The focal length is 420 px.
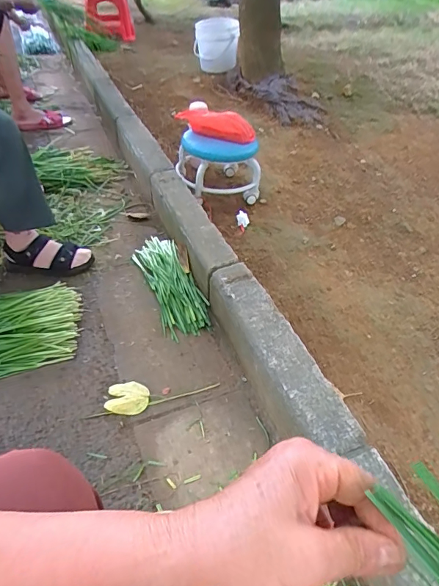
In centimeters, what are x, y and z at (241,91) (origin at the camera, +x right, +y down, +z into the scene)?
(9.8, -91.5, 191.3)

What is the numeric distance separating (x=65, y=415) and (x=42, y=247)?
1.595ft

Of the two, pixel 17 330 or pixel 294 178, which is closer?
pixel 17 330

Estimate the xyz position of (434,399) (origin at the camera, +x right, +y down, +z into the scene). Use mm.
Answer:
(449, 223, 879)

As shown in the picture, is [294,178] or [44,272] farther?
[294,178]

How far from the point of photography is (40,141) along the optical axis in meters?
1.823

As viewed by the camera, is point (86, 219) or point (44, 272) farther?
point (86, 219)

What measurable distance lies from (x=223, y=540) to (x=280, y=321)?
2.239 ft

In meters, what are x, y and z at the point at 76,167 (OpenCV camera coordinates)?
(-0.518, -0.454, 1.530)

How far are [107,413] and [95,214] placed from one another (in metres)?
0.729

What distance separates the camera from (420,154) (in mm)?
1721

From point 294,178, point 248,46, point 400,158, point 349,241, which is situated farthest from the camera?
point 248,46

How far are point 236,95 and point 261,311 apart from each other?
4.616 ft

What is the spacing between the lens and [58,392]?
0.875 meters

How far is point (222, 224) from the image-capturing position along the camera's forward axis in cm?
127.4

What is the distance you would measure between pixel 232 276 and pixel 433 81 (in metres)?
2.009

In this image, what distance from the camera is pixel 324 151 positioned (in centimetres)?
170.9

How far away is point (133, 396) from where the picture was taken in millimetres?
866

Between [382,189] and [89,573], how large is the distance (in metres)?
1.533

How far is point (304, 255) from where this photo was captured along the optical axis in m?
1.206

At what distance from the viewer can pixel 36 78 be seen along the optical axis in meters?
2.325

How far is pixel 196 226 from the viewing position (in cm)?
109.7

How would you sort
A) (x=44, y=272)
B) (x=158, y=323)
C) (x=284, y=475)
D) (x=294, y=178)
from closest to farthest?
1. (x=284, y=475)
2. (x=158, y=323)
3. (x=44, y=272)
4. (x=294, y=178)
